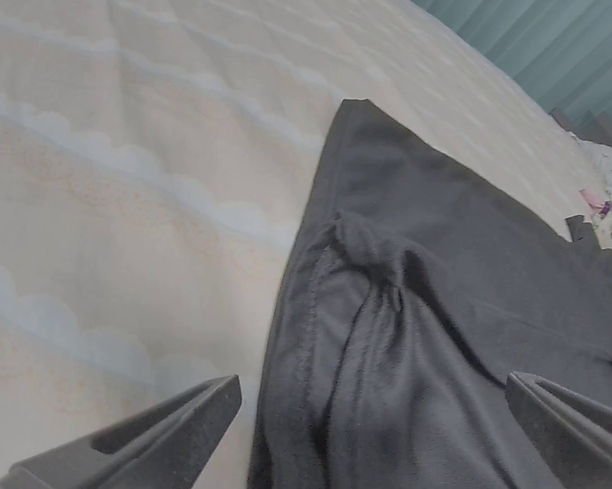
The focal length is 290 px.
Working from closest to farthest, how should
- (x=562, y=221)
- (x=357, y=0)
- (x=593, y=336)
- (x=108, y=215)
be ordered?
1. (x=108, y=215)
2. (x=593, y=336)
3. (x=562, y=221)
4. (x=357, y=0)

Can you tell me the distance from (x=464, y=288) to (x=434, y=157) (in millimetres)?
124

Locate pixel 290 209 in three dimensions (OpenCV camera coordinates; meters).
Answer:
(-0.009, -0.019, 0.157)

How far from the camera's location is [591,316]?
0.23m

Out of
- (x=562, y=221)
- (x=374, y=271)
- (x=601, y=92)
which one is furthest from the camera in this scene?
(x=601, y=92)

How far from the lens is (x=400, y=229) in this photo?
17.3cm

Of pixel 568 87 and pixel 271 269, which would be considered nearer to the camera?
pixel 271 269

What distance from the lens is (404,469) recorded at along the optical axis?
3.97 inches

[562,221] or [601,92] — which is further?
[601,92]

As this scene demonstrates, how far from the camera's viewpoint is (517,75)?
44.81 inches

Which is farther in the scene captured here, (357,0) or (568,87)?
(568,87)

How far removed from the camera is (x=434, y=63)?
1.408ft

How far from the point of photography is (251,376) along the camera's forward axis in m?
0.11

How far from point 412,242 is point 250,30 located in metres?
0.24

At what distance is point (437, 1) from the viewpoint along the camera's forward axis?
998 mm

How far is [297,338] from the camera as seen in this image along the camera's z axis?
0.12 metres

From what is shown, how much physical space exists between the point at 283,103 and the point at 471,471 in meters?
0.25

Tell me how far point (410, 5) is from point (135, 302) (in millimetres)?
1076

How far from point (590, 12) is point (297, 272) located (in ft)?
5.95

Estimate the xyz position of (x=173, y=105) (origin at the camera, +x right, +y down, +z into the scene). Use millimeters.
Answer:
(-80, -79, 158)

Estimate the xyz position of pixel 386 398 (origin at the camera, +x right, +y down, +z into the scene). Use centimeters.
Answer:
(3.4, 7.0, 11.7)

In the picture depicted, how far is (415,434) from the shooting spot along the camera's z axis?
111mm

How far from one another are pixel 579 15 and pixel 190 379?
6.075 feet
